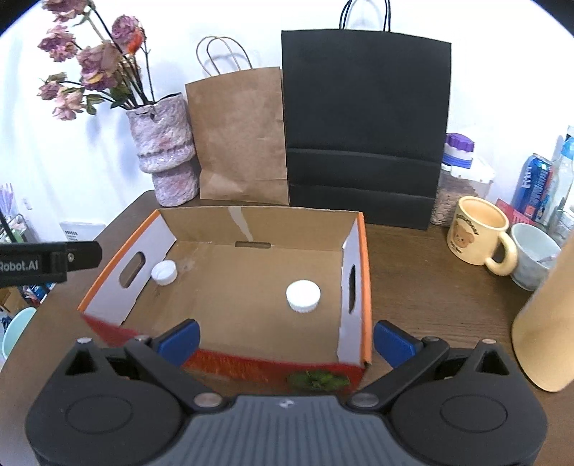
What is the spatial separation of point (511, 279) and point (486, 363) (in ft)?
1.287

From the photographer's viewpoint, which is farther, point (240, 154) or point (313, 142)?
point (240, 154)

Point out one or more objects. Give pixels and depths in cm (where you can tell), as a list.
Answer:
- yellow bear mug (479, 235): 32.4 cm
- open cardboard box (273, 222): 39.3 cm
- pale cup (533, 255)
- tan cylinder (549, 323)

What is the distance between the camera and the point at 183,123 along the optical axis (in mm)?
461

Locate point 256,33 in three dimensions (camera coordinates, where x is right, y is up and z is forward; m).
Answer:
(-0.059, 0.421, 0.363)

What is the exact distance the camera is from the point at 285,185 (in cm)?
49.5

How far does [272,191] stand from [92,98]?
44.3 cm

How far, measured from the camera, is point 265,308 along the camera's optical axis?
0.332m

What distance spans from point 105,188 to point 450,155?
96.3 centimetres

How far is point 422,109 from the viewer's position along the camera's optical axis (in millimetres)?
306

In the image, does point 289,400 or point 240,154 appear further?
point 240,154

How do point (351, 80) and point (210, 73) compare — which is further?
point (210, 73)

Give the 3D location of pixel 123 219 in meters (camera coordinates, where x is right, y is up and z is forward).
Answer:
(-0.393, 0.094, 0.544)

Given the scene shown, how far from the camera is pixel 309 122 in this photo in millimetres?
373

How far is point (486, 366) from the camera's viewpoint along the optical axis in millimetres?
70

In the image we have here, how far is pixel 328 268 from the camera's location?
1.236ft

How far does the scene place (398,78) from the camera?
0.949 feet

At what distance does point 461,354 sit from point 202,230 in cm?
41.2
